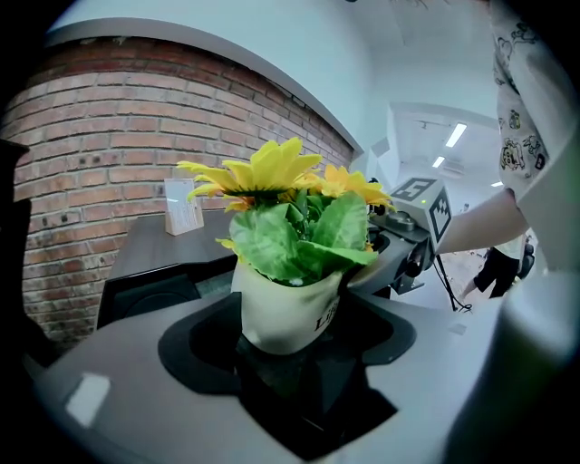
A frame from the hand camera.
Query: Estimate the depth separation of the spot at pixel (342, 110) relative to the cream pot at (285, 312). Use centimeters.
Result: Roughly 67.6 cm.
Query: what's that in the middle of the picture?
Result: it's a potted plant with yellow flowers and green leaves.
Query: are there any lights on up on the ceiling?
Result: yes, there are a few lit up.
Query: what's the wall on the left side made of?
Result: the wall on the left is made of reddish bricks.
